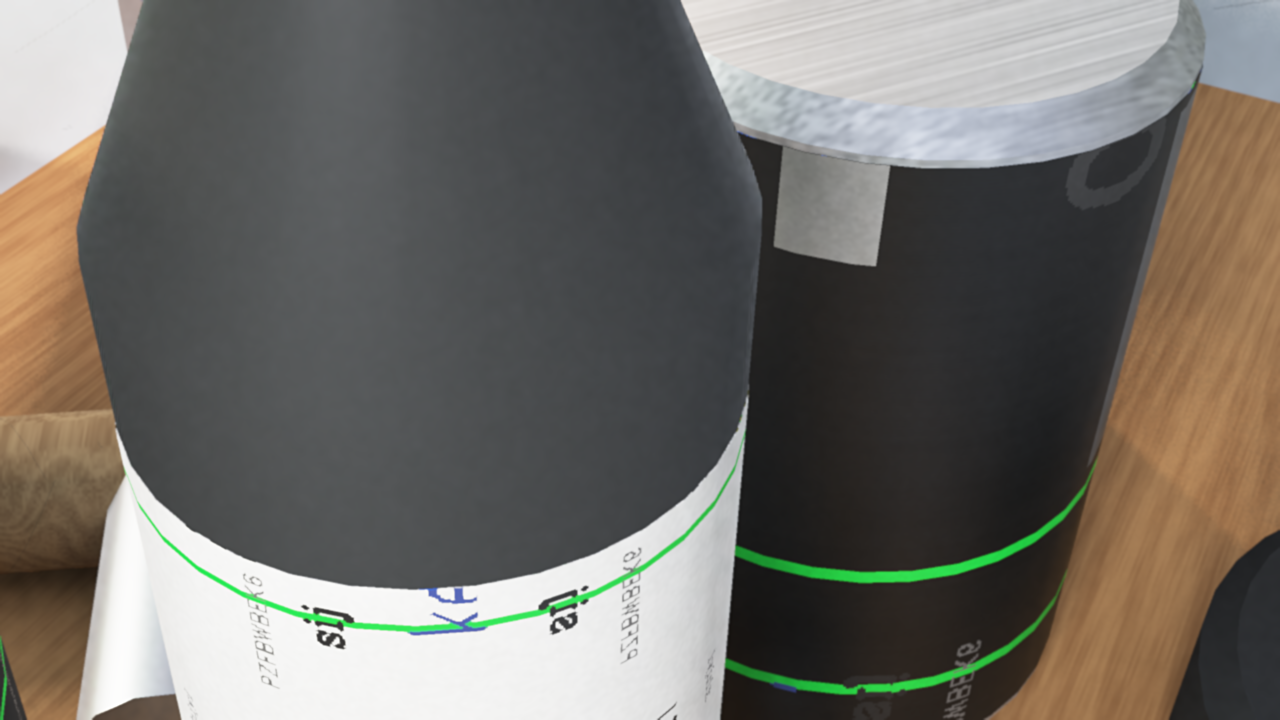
nearer the camera, the spot at (1034, 263) or the spot at (1207, 678): The spot at (1034, 263).
depth of the spot at (452, 105): 11.3 cm.
farther-by the spot at (38, 561) vs the spot at (574, 4): 14.6 cm.
